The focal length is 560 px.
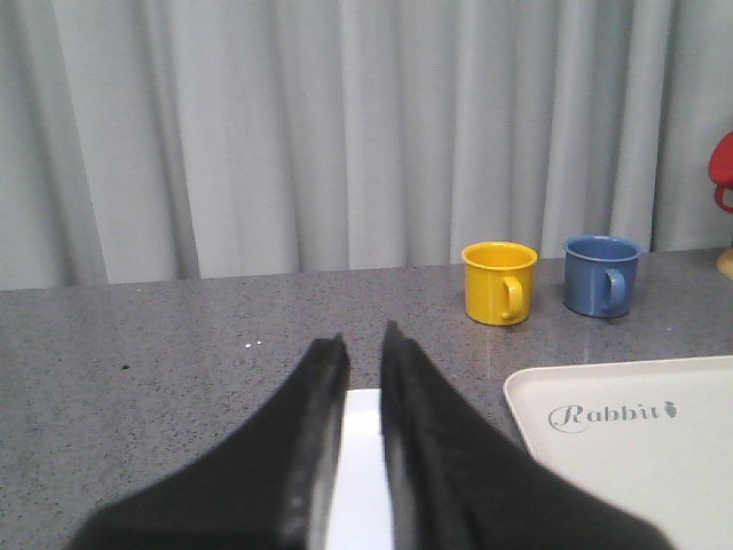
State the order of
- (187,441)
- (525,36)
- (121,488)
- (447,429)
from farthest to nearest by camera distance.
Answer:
(525,36)
(187,441)
(121,488)
(447,429)

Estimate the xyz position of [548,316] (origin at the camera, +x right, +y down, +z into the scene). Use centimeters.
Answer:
(19.5, 7.2, 60.7)

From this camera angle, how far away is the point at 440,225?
2.491 feet

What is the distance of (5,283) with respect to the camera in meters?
0.734

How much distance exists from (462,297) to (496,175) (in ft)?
0.565

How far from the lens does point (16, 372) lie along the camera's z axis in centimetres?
54.9

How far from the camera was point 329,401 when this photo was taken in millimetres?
92

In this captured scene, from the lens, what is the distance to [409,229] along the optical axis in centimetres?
76.1

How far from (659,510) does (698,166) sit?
520 millimetres

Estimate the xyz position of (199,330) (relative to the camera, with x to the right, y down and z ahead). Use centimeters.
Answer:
(-18.3, 8.8, 61.4)

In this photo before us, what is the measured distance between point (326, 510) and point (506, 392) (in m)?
0.397

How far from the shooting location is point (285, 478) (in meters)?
0.067

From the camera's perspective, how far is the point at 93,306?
687 millimetres

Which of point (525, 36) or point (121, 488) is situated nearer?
point (121, 488)

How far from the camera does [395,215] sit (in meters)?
0.740

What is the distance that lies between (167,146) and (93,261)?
189 mm

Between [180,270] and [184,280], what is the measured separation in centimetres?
1.9

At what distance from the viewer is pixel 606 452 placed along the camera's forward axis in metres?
0.402

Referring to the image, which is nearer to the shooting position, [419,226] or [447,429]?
[447,429]

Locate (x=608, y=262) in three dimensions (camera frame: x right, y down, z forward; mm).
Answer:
(242, 13, 566)

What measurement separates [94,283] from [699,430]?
2.309ft

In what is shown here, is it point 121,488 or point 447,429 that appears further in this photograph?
point 121,488

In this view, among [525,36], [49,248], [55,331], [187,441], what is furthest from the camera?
[49,248]
